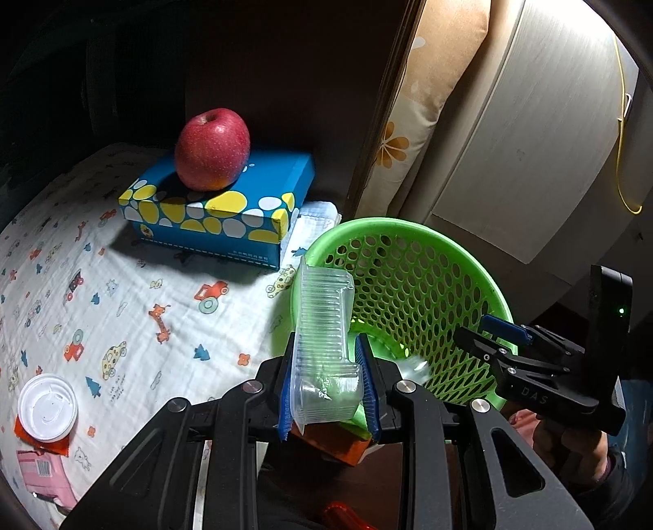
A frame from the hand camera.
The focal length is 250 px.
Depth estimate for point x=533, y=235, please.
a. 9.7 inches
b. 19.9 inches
b
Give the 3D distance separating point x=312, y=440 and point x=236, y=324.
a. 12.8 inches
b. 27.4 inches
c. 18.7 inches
a
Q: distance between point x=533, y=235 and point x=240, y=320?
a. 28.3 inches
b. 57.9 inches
a
